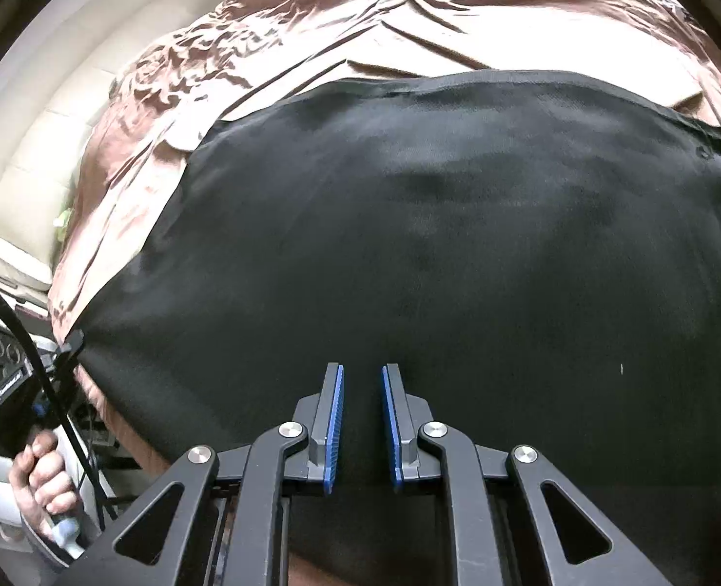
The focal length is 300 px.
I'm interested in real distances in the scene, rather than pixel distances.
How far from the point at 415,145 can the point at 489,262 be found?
3.04 inches

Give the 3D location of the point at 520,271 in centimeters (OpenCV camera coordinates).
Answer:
(6.8, -0.9, 11.5)

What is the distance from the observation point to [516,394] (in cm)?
10.2

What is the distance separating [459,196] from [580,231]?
0.062 metres

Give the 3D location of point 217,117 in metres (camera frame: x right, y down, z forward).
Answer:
(-0.165, -0.203, 0.276)

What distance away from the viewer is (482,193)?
129 mm

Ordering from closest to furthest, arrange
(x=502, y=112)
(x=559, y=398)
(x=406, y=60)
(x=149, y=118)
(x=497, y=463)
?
(x=497, y=463) → (x=559, y=398) → (x=502, y=112) → (x=406, y=60) → (x=149, y=118)

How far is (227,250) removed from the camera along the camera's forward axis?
0.555 feet

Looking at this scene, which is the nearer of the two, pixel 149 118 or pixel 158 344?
pixel 158 344

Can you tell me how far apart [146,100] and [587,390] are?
0.770 meters

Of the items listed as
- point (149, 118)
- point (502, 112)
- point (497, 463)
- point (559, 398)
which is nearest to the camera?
point (497, 463)

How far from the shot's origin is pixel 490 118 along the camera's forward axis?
0.139 m

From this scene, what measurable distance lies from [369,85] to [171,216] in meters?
0.186

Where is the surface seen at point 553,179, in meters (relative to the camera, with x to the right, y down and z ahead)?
(0.096, -0.057, 0.119)

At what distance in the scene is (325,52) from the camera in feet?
0.816

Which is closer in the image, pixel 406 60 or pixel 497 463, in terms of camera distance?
pixel 497 463

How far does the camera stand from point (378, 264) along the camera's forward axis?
13.6cm

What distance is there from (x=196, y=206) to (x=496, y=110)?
215 mm

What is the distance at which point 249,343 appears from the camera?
0.465ft

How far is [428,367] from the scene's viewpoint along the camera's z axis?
0.114 m

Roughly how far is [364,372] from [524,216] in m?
0.099

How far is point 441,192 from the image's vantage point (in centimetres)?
13.6

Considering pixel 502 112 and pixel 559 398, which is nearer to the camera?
pixel 559 398
